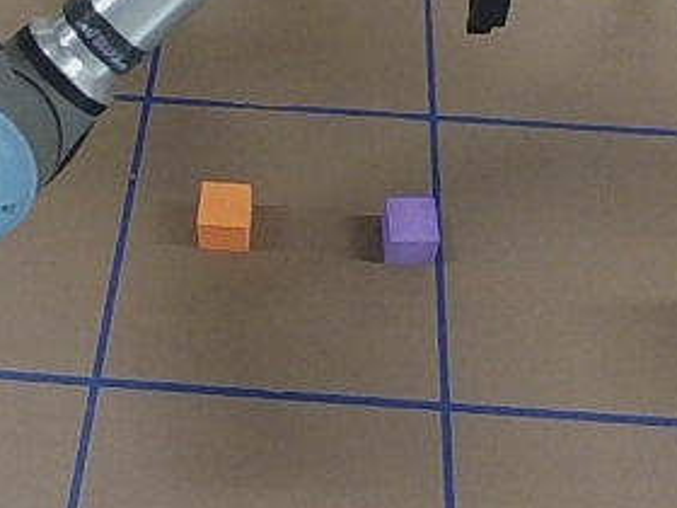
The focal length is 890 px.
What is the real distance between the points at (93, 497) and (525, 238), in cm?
59.7
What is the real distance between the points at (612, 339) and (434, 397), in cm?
22.8
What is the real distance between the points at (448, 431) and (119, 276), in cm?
42.4
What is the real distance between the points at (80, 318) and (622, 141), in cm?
74.9
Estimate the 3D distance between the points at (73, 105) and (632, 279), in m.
0.740
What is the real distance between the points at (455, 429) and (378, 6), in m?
0.635
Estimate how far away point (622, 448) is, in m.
0.976
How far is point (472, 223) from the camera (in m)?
1.137
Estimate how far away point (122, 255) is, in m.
1.112
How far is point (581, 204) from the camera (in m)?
1.156
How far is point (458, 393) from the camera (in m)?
1.008
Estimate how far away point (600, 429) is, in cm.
98.8
